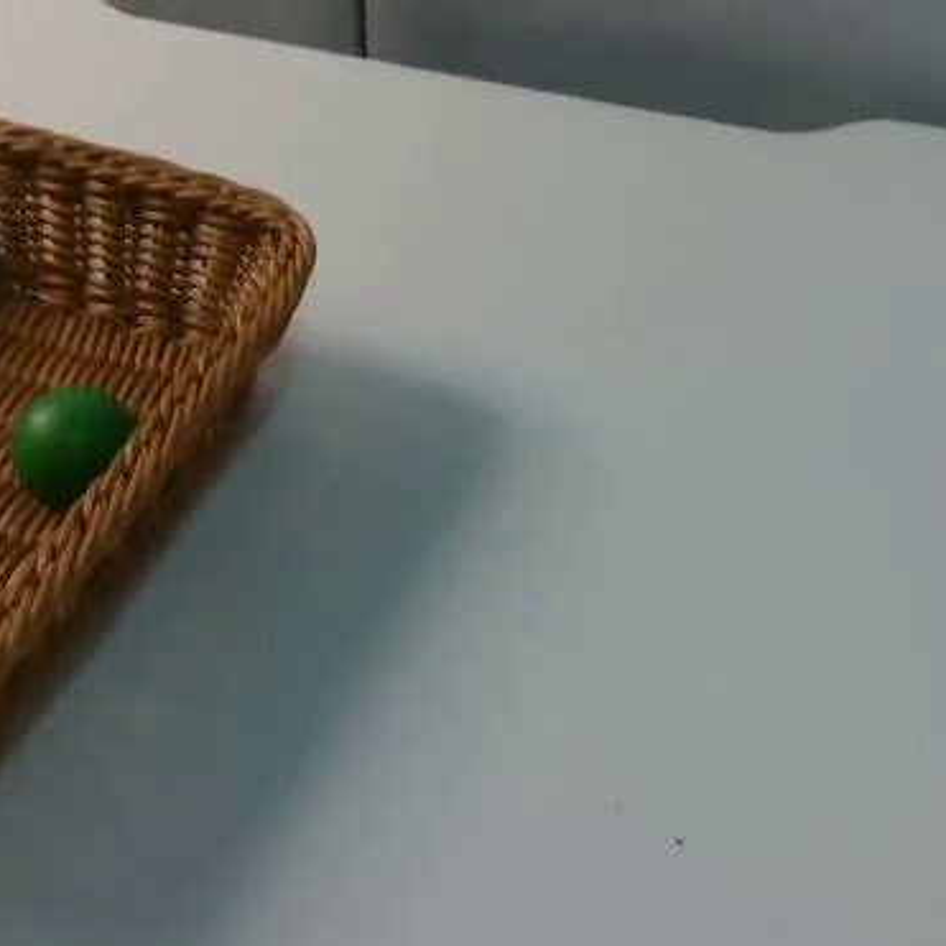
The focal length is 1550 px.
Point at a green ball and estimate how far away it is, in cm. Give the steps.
Position in the image: (70, 432)
Opposite edges: (21, 482), (109, 394)
Size in the image = sqrt((109 - 21)**2 + (482 - 394)**2) = 124 px
Real size ~ 4.2 cm
Depth = focal length * real size / size in the image = 1550 * 4.2 / 124 = 52.5 cm
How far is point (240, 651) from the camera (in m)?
0.508
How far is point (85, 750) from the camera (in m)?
0.480
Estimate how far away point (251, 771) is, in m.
0.476
